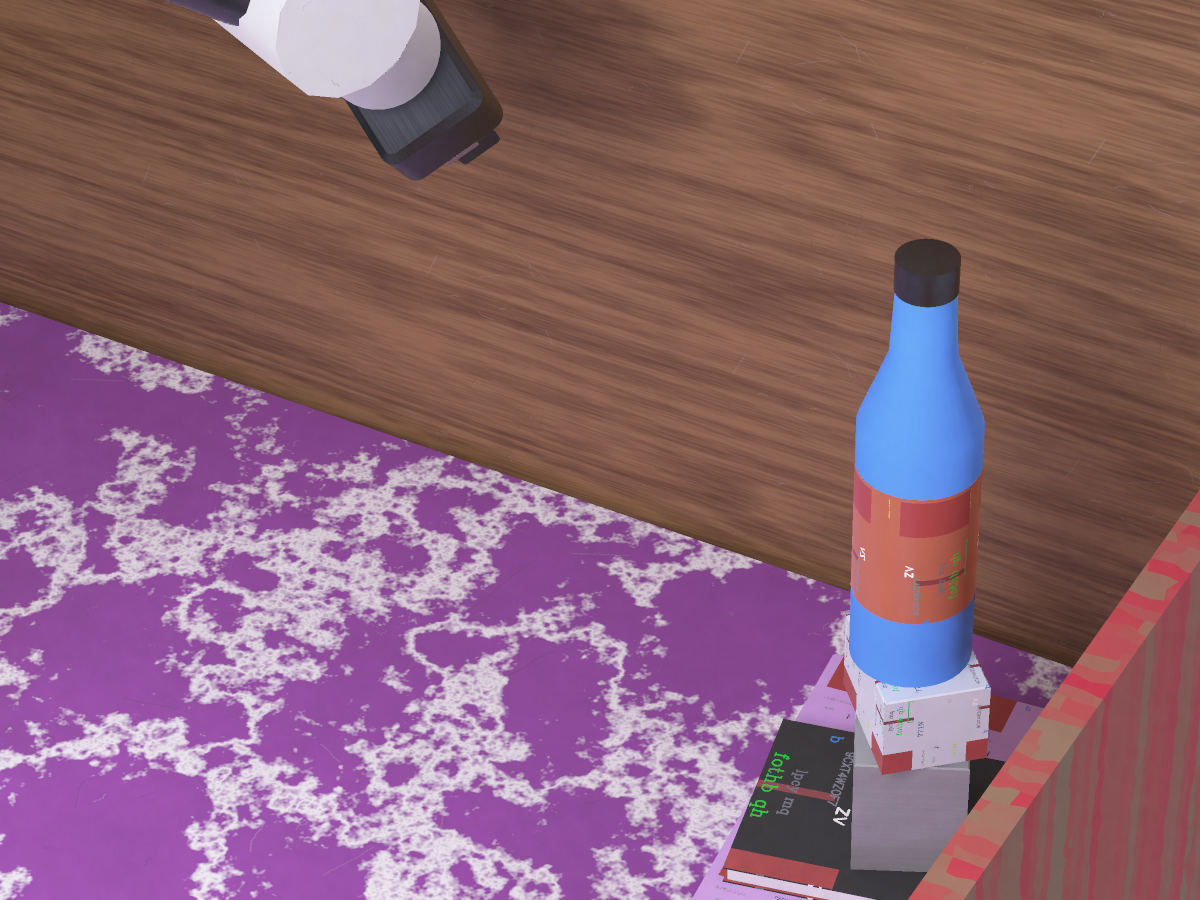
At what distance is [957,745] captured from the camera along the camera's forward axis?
1828 mm

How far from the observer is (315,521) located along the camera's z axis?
7.023ft

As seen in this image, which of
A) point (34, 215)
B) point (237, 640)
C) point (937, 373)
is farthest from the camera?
point (34, 215)

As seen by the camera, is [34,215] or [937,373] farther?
[34,215]

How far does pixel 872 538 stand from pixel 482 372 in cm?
43.7

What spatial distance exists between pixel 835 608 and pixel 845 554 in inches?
1.23

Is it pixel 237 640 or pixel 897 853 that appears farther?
pixel 237 640

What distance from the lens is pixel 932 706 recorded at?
180.9 centimetres

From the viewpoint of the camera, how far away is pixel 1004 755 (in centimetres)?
196.0

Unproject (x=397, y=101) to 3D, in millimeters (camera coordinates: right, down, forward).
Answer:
(-97, -168, 1804)

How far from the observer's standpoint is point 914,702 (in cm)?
180.4

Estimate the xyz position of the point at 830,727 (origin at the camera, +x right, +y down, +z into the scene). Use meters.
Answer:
(0.122, 0.146, 1.979)

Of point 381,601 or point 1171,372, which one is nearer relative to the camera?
point 1171,372

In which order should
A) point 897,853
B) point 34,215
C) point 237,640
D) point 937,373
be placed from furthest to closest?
point 34,215 > point 237,640 > point 897,853 > point 937,373

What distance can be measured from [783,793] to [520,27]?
42.8 centimetres

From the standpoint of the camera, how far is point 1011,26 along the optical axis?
1827mm

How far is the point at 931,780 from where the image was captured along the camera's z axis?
1838 millimetres

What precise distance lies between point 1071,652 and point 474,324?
38.6cm

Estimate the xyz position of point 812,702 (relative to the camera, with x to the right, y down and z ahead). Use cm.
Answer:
(11.3, 13.4, 199.5)

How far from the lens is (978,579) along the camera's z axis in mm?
2039

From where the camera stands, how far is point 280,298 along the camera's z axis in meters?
2.20

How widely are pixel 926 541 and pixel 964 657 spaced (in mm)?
87

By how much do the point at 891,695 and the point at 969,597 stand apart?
0.06m
